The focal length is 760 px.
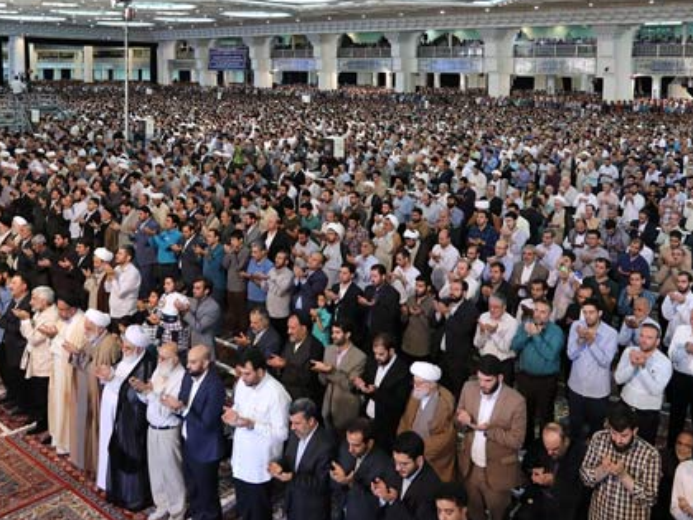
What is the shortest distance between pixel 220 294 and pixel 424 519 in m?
4.83

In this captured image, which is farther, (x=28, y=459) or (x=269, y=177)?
(x=269, y=177)

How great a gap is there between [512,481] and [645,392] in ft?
4.22

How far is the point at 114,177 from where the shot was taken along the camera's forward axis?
1237 centimetres

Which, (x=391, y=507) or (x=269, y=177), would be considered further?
(x=269, y=177)

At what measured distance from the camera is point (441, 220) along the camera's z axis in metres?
9.28

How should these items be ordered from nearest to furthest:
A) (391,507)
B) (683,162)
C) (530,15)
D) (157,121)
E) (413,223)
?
(391,507) < (413,223) < (683,162) < (157,121) < (530,15)

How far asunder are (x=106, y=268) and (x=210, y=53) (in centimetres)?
4279

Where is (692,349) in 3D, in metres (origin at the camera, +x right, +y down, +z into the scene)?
(2.36, 0.60, 5.43)

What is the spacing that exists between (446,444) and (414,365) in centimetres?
55

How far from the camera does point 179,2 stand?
30515 mm

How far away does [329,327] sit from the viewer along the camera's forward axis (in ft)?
19.2

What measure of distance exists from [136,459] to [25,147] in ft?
42.3

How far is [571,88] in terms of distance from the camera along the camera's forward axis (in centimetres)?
4594

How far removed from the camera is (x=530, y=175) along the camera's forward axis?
1387 cm

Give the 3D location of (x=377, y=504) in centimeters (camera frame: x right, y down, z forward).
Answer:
(15, 126, 407)

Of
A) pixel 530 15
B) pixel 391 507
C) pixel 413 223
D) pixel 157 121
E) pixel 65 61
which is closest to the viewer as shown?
pixel 391 507

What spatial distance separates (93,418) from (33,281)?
107 inches

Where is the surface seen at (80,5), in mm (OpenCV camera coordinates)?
(-11777, -11214, 31833)

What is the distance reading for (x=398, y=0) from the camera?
95.7ft

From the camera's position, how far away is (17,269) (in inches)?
297

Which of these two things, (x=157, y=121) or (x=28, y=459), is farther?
(x=157, y=121)

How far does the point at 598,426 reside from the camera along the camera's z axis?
5.43 metres
